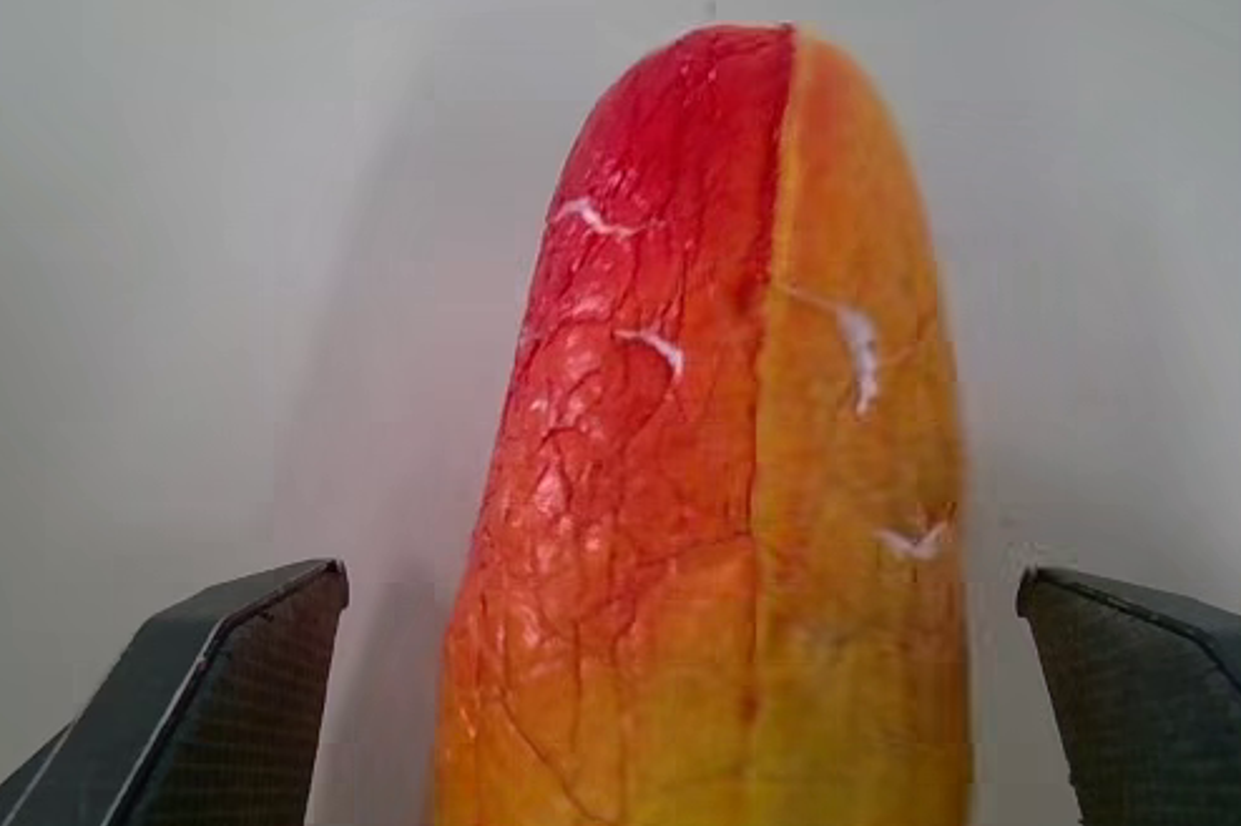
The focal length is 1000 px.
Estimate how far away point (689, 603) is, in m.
0.069
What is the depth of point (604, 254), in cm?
8.5
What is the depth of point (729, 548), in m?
0.070
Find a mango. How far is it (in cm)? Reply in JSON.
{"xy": [709, 616], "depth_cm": 6.8}
